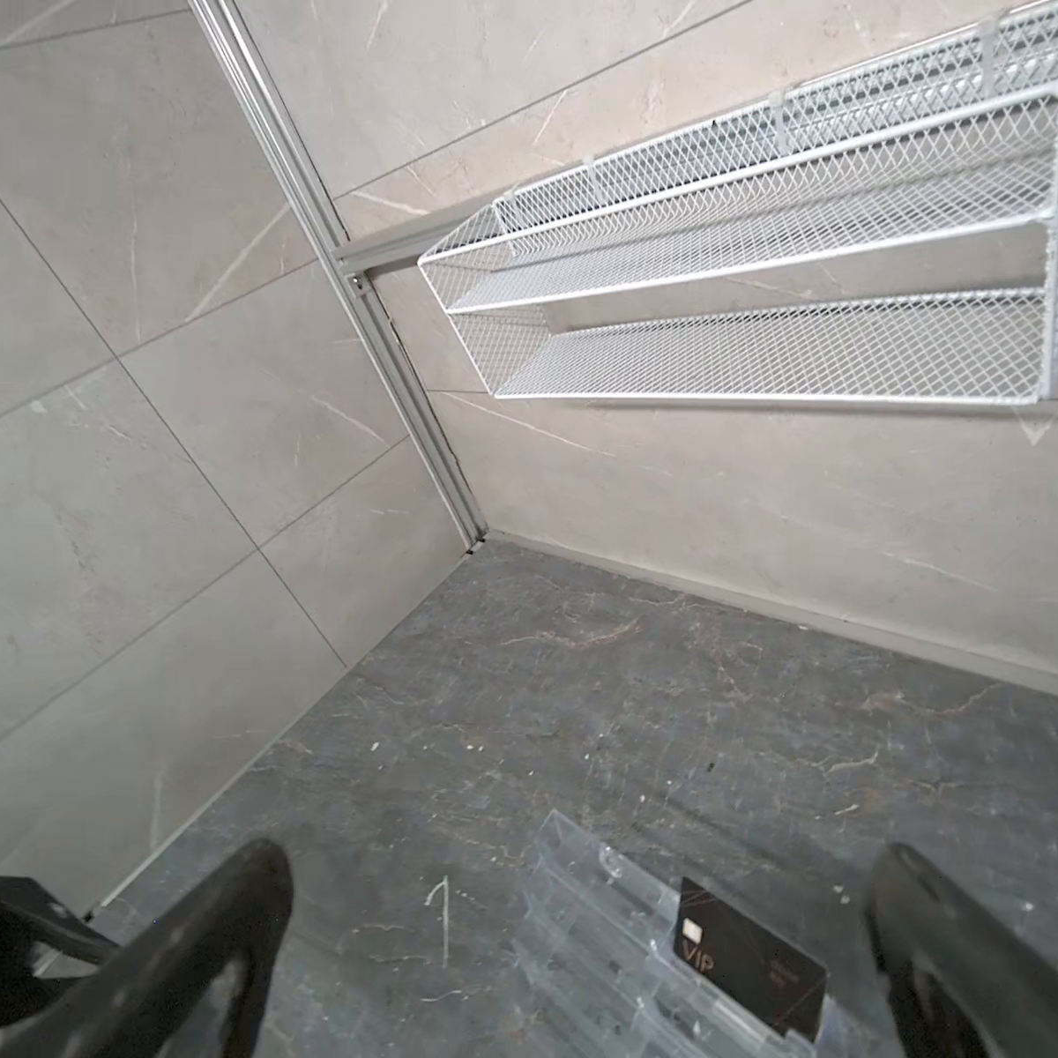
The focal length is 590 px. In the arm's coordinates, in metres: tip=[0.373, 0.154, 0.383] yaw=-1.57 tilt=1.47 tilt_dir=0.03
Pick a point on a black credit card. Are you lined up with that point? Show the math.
Black credit card: pixel (772, 979)
Going straight down, the gripper lands: below the picture
Gap right in the picture ≈ 0.023 m
Gap up in the picture ≈ 0.091 m
Picture right, in the arm's axes = (cos(yaw), sin(yaw)) = (cos(-1.57), sin(-1.57)) = (0.001, -1.000)
Picture up, in the arm's axes = (-sin(yaw), cos(yaw)) = (1.000, 0.001)
Move = gap right × picture right + gap up × picture up = 0.023 × (0.001, -1.000) + 0.091 × (1.000, 0.001) = (0.091, -0.023) m
Target = tip + move = (0.373, 0.154) + (0.091, -0.023) = (0.464, 0.131) m
Length of the move = √(0.091² + (-0.023)²) = 0.094 m
Lined up (within 0.02 m)? 0.094 ≥ 0.02, so no
